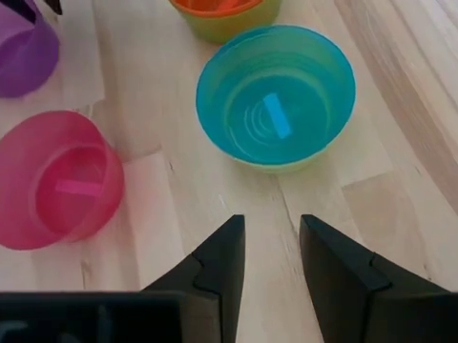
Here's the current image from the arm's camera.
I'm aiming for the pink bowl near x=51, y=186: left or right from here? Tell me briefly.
left
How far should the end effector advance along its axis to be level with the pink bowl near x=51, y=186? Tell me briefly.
Around 17.1 cm forward.
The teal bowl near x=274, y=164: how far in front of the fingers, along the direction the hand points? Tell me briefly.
11.1 cm along the approach axis.
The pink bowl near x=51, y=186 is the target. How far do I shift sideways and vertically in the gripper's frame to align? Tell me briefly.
You'd move 19.7 cm left and 5.8 cm down.
